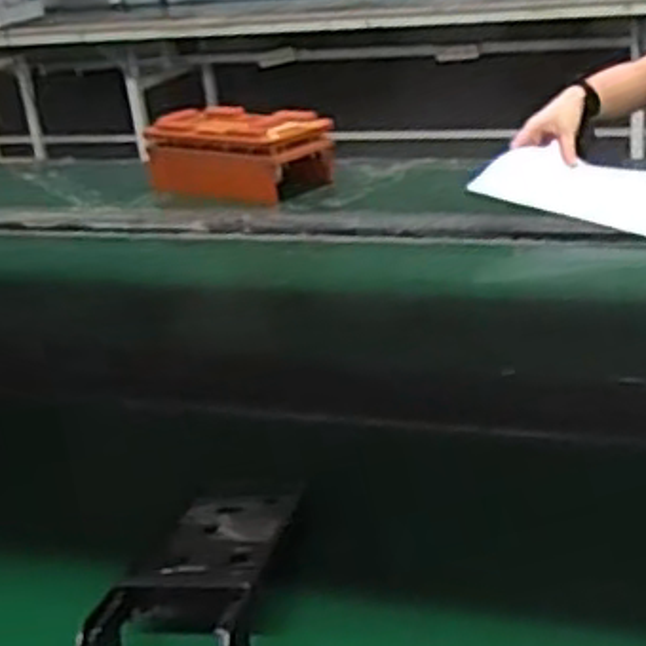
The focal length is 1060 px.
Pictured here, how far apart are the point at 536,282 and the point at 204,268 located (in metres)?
0.382

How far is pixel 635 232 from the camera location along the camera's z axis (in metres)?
1.114

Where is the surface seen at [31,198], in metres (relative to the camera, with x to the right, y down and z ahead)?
(-0.425, -0.181, 1.585)

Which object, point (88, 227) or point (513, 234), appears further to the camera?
point (88, 227)

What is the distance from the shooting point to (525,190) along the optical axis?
1229mm

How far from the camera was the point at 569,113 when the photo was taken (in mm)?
1325

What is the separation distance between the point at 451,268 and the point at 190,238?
1.092 feet

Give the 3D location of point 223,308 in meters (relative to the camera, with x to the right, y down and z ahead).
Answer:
(-0.100, -0.014, 1.074)

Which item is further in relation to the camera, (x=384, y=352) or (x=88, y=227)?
(x=88, y=227)

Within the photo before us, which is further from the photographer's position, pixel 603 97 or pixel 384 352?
pixel 603 97

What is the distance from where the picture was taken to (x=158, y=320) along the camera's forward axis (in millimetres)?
1042

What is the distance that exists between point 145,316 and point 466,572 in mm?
441

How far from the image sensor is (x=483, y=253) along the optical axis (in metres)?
1.186

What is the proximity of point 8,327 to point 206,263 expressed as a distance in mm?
267

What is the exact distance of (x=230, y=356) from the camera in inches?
39.01

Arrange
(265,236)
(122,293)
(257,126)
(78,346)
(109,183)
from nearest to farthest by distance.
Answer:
(78,346)
(122,293)
(265,236)
(257,126)
(109,183)

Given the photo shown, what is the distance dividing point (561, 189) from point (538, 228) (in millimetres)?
76

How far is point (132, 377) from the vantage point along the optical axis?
37.72 inches

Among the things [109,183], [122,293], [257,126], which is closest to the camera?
[122,293]

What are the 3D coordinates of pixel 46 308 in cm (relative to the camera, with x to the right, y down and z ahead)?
(-27.8, -1.4, 109.0)

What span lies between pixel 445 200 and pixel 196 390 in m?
0.455

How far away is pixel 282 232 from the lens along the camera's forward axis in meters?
1.277

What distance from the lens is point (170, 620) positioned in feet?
1.939
